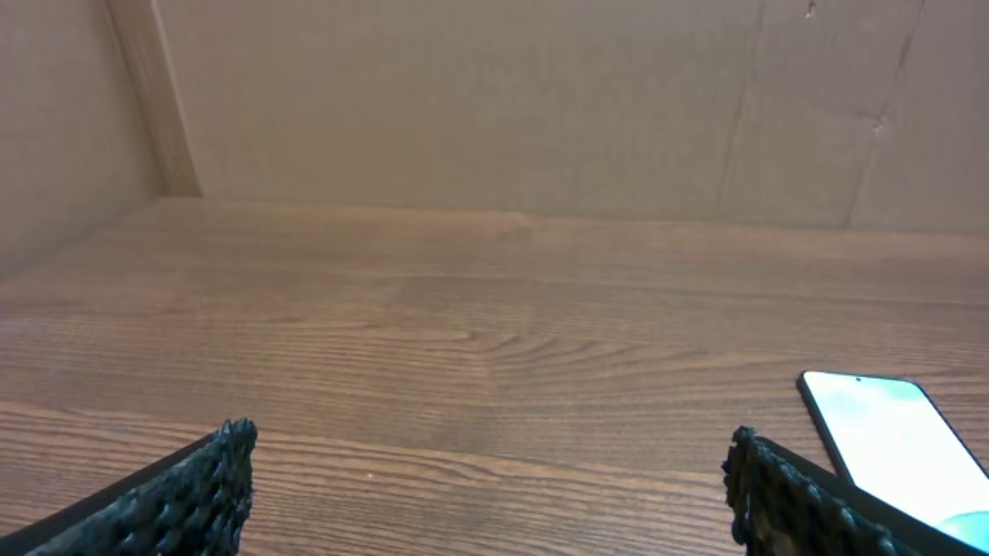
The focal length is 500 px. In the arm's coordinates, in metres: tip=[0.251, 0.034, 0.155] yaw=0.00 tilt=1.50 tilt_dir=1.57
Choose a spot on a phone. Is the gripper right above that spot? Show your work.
Phone: at (898, 453)
Where the gripper would land: below the image
Gap right in the image ≈ 0.235 m
Gap up in the image ≈ 0.134 m
Image right, in the arm's axes = (cos(yaw), sin(yaw)) = (cos(0.00), sin(0.00)) = (1.000, 0.000)
Image up, in the arm's axes = (-sin(yaw), cos(yaw)) = (0.000, 1.000)
Move = gap right × image right + gap up × image up = 0.235 × (1.000, 0.000) + 0.134 × (0.000, 1.000) = (0.235, 0.134) m
Goal = tip + move = (0.251, 0.034) + (0.235, 0.134) = (0.486, 0.168) m
Length of the move = √(0.235² + 0.134²) = 0.271 m
Lined up (within 0.02 m)? 0.271 ≥ 0.02, so no
